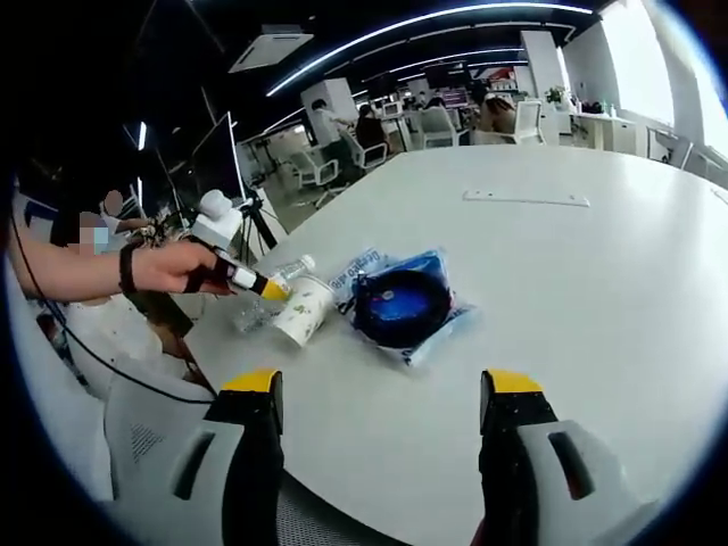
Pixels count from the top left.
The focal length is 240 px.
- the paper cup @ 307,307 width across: 5.2 centimeters
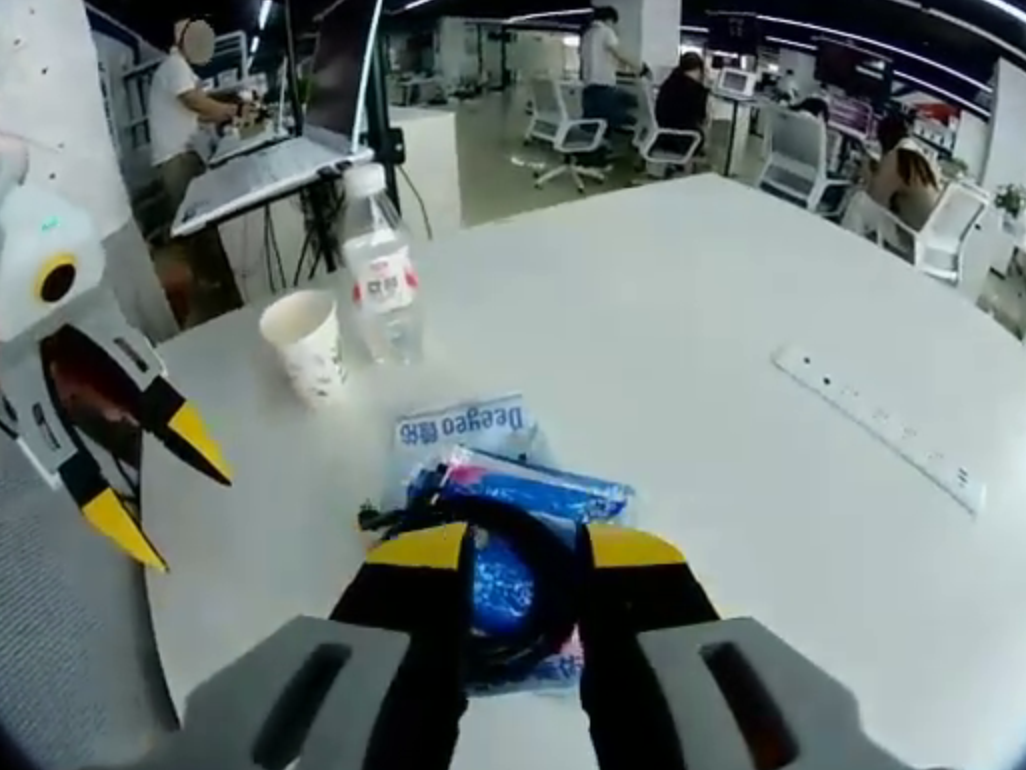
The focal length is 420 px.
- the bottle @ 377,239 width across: 4.9 centimeters
